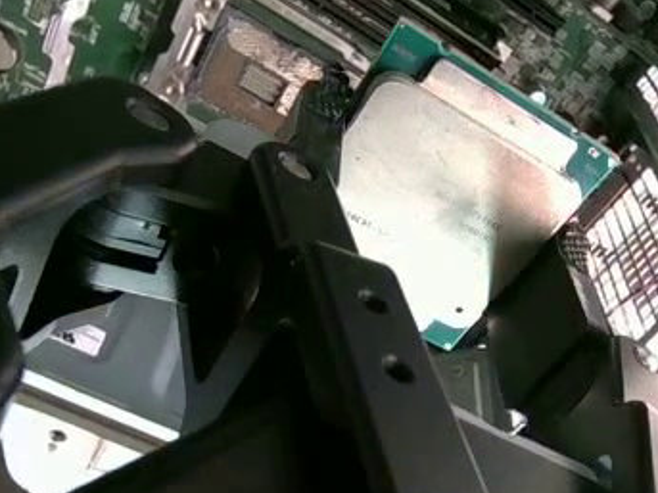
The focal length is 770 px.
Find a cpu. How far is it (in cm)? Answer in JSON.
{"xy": [469, 192], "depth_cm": 14.8}
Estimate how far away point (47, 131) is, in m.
0.09
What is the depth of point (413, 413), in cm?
8.1
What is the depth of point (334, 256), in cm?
9.6
